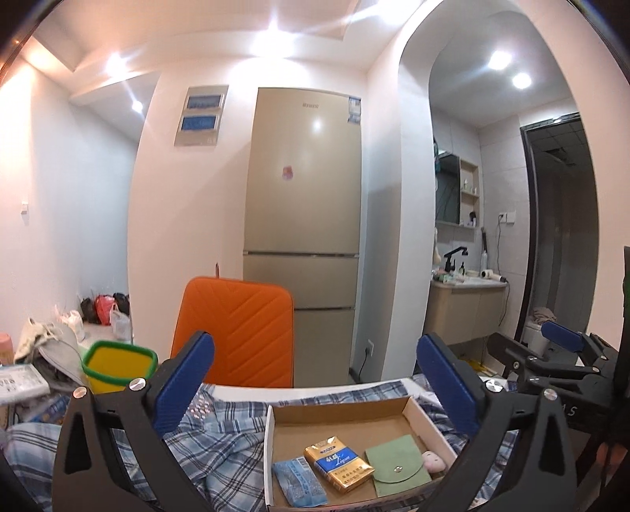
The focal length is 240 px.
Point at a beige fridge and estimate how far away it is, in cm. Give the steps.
Pixel: (302, 205)
Edge pixels: (244, 235), (359, 240)
Apparent size = sqrt((359 - 244)**2 + (240 - 235)**2) = 115 px
True size ~ 50.8 cm
Distance from the camera = focal length * true size / apparent size = 240 * 50.8 / 115 = 106.0 cm
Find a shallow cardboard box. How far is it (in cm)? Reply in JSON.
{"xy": [364, 425], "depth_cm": 32.8}
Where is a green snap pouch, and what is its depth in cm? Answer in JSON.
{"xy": [397, 462], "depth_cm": 22.7}
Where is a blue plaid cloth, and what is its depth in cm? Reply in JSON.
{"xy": [217, 440], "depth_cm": 26.6}
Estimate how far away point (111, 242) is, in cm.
233.1
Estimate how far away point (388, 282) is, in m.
1.322
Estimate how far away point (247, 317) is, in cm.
61.3
